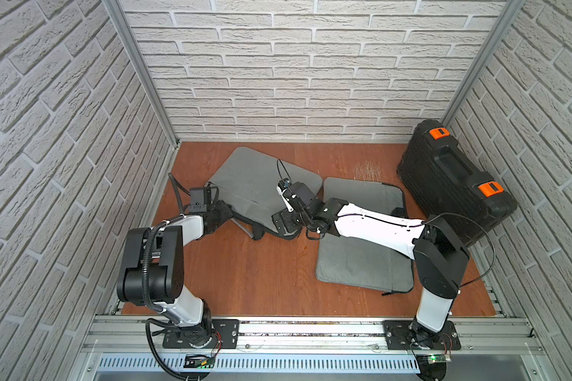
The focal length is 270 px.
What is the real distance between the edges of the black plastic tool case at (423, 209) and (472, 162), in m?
0.241
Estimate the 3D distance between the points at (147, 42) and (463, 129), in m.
1.205
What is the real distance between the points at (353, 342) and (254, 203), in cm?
51.9
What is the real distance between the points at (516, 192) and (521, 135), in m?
0.167
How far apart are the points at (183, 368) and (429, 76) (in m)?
1.220
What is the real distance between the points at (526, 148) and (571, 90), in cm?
18.1
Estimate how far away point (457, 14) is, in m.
0.855
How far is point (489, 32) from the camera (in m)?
0.890
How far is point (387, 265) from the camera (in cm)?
84.7
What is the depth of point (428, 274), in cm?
47.9
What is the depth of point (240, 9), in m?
0.844
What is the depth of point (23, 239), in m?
0.561
